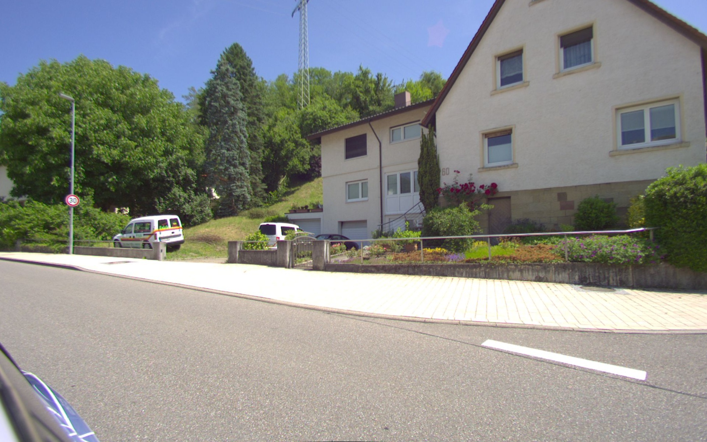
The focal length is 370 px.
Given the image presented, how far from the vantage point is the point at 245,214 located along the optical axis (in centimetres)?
2816

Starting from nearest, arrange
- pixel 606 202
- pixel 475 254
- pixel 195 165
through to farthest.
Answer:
pixel 475 254
pixel 606 202
pixel 195 165

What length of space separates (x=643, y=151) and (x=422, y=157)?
31.2 feet

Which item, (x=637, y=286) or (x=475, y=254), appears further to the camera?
(x=475, y=254)

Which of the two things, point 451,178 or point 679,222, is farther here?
point 451,178

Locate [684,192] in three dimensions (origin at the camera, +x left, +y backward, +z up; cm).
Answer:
(-710, -775, 56)

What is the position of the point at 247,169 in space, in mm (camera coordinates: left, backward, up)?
(8810, -32138, 4228)

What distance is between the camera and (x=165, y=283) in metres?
9.87

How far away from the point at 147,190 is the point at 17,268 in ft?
50.6

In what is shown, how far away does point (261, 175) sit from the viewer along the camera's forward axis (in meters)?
33.0

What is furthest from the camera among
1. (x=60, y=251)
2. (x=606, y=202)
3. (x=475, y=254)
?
(x=60, y=251)

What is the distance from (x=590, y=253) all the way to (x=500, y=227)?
5214 millimetres

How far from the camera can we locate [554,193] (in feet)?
40.3

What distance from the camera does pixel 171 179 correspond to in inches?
1092

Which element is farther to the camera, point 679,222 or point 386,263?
point 386,263

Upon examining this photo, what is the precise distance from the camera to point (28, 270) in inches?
542

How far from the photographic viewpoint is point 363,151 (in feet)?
70.1

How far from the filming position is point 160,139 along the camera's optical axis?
28160mm

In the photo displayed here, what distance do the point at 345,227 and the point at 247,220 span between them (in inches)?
318

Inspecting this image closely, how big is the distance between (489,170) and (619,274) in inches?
248

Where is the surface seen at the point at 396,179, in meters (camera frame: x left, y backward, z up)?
(-2.65, -20.11, 2.16)

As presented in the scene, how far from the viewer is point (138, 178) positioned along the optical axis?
89.5ft

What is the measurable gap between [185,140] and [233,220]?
8.42m
